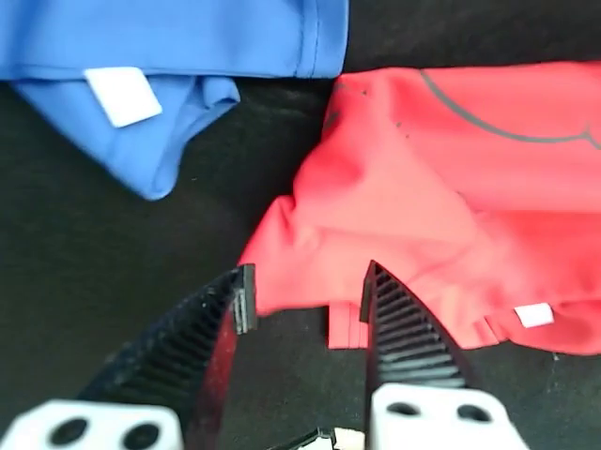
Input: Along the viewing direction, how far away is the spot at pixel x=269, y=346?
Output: 220 millimeters
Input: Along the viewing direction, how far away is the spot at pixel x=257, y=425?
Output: 244 millimeters
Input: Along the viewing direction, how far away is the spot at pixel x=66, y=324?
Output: 211 millimeters
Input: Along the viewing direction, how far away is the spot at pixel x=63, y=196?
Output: 183 millimeters
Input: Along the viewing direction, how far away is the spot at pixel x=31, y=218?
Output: 186 millimeters
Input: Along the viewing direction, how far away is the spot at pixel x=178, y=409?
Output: 78 millimeters
